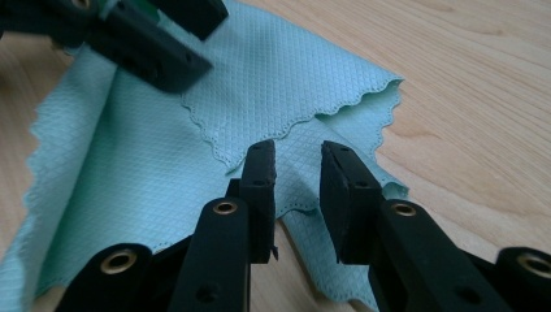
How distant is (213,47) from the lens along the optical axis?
164 millimetres

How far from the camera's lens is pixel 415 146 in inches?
5.18

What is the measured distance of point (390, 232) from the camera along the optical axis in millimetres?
62

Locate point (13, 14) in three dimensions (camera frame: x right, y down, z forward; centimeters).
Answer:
(-7.2, -3.9, 7.7)

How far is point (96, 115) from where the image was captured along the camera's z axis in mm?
131

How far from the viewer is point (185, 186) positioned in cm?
12.4

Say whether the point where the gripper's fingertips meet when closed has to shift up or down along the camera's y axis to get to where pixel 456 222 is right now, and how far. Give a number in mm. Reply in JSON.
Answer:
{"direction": "down", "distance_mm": 20}

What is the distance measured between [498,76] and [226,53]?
0.15 m

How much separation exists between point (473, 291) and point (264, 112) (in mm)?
111

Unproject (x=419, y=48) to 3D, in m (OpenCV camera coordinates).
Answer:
(0.085, -0.063, 0.166)

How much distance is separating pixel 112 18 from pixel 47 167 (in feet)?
0.21

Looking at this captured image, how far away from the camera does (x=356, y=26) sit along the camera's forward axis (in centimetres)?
17.9

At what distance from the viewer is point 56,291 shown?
0.345ft

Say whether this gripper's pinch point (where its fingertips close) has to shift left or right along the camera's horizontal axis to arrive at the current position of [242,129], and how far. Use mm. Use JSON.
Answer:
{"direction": "left", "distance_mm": 25}

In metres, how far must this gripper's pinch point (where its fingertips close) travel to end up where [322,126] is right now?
0.03

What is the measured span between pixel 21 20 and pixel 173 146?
2.74 inches

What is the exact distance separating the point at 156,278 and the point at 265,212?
0.092 ft

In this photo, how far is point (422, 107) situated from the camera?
0.471 ft

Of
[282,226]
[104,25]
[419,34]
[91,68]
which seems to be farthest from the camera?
[419,34]

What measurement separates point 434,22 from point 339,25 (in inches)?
2.37

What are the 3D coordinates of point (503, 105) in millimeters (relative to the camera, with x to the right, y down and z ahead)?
(116, -25, 142)

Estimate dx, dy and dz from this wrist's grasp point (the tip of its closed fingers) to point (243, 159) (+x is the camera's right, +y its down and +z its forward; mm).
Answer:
(-23, -5, 17)

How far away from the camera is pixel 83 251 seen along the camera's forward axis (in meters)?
0.11

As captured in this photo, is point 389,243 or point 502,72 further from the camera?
point 502,72

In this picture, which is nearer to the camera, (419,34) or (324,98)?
(324,98)

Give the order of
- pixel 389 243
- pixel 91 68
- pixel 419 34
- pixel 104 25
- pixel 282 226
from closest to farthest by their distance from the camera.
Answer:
1. pixel 389 243
2. pixel 104 25
3. pixel 282 226
4. pixel 91 68
5. pixel 419 34

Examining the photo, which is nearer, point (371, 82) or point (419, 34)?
point (371, 82)
